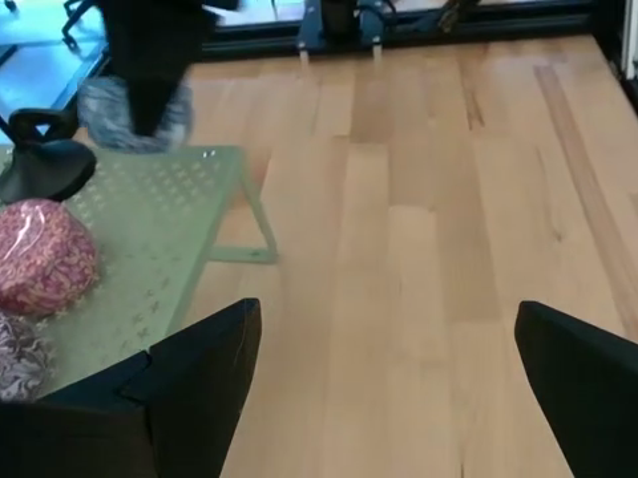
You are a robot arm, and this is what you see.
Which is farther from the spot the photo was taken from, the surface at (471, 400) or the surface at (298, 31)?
surface at (298, 31)
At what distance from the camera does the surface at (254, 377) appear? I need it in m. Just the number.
0.356
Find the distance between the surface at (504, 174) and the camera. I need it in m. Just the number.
0.448
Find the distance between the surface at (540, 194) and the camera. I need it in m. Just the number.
0.424
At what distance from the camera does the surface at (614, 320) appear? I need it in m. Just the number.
0.334
